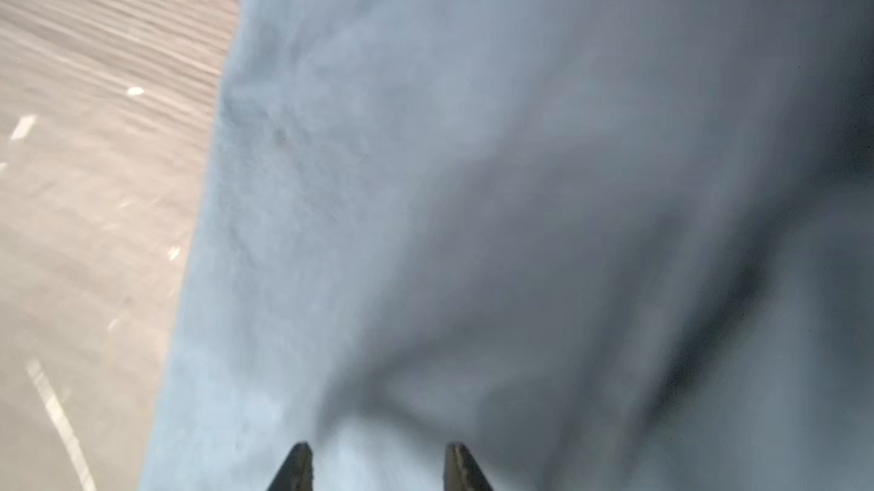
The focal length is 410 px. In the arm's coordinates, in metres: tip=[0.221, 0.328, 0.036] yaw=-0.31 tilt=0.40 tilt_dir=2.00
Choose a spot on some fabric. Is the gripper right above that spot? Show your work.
Fabric: pixel (595, 222)
Where the gripper would land: (394, 419)
Gap right in the image ≈ 0.045 m
Gap up in the image ≈ 0.052 m
Image right, in the arm's axes = (cos(yaw), sin(yaw)) = (cos(-0.31), sin(-0.31)) = (0.952, -0.305)
Image up, in the arm's axes = (-sin(yaw), cos(yaw)) = (0.305, 0.952)
Move = gap right × image right + gap up × image up = 0.045 × (0.952, -0.305) + 0.052 × (0.305, 0.952) = (0.059, 0.036) m
Goal = tip + move = (0.221, 0.328) + (0.059, 0.036) = (0.280, 0.364) m
Length of the move = √(0.059² + 0.036²) = 0.069 m
Lined up (within 0.02 m)? 0.069 ≥ 0.02, so no
